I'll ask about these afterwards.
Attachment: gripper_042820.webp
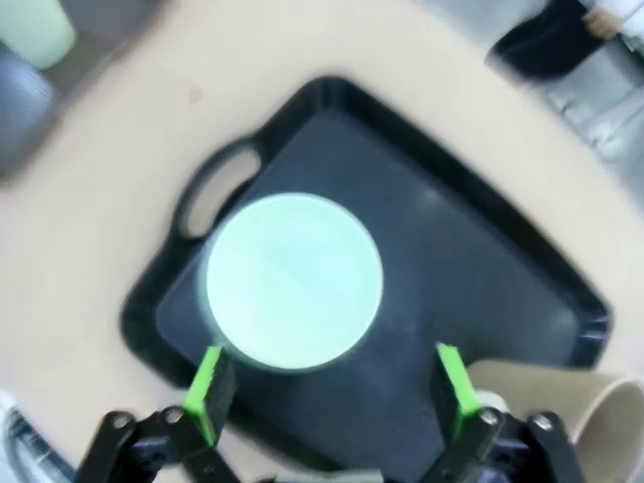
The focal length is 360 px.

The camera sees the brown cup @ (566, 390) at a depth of 16.1 cm.
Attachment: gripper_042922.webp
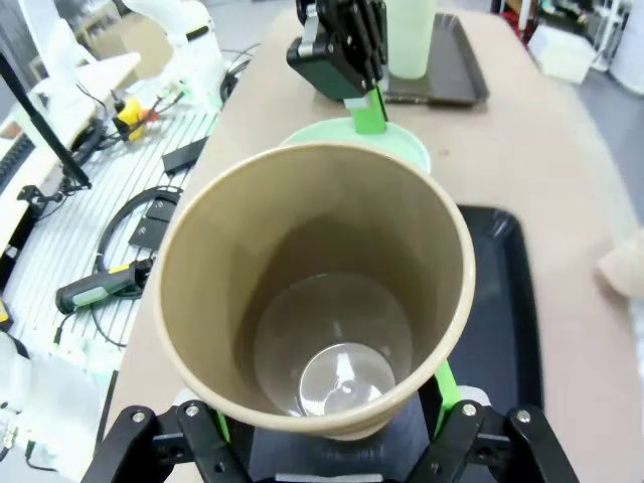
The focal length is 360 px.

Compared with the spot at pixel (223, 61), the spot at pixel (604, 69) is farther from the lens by 127.1 cm.
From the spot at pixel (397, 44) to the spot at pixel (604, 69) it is 296.4 cm.
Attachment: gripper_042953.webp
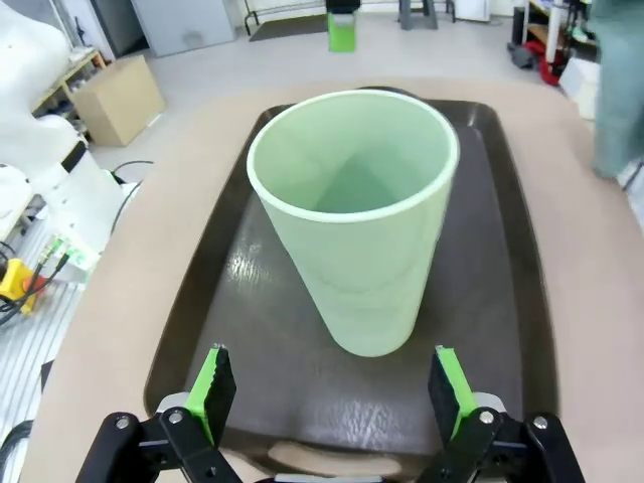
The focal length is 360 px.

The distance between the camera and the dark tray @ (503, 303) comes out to 25.9 cm.
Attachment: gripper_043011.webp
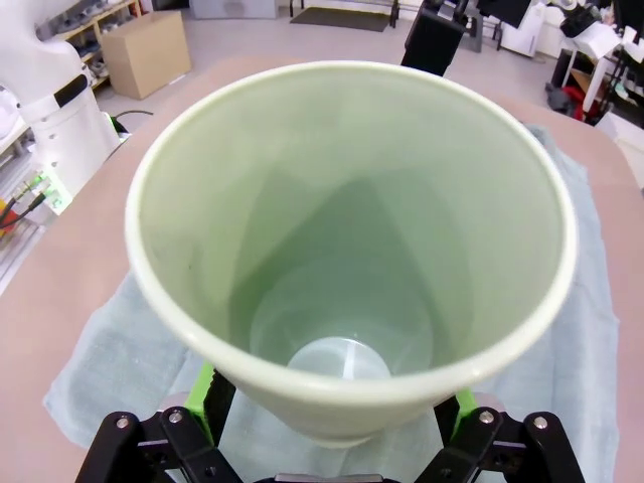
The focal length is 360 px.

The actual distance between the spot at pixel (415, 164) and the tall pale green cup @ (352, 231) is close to 3.7 cm.
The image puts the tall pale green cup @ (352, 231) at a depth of 13.3 cm.
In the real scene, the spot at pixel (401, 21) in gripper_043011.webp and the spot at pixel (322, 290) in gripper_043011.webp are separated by 370.1 cm, point to point.
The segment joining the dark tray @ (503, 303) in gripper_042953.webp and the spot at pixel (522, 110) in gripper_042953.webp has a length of 30.1 cm.
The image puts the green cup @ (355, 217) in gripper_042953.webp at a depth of 11.9 cm.
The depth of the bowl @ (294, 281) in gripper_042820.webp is 23.9 cm.
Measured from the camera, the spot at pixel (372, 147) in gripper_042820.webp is 30.7 cm away.
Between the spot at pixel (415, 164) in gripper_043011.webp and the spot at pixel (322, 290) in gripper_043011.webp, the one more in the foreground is the spot at pixel (415, 164) in gripper_043011.webp.
